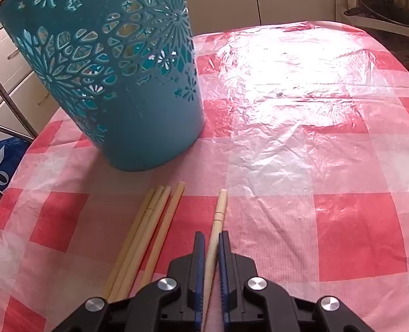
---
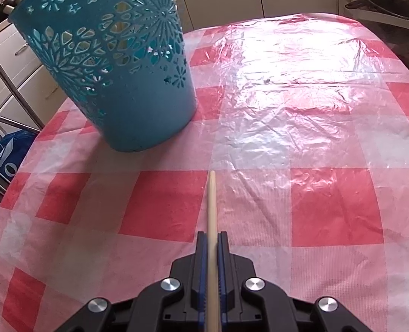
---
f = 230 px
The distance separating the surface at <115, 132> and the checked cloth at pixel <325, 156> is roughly 16.1 centimetres.
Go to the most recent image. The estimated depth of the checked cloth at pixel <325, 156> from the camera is 14.4 centimetres.
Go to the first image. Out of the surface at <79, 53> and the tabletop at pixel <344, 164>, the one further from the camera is the tabletop at pixel <344, 164>.
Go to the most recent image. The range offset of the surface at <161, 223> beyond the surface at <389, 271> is 6.2 centimetres.
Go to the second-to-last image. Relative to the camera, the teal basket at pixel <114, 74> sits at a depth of 11.3 centimetres.
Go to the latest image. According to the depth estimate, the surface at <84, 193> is 18.3 centimetres from the camera.
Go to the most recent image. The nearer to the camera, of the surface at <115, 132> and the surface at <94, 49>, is the surface at <94, 49>.
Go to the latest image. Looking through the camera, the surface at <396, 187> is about 11.1 centimetres away.
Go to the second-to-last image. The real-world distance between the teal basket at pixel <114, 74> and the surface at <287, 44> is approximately 25.3 centimetres.
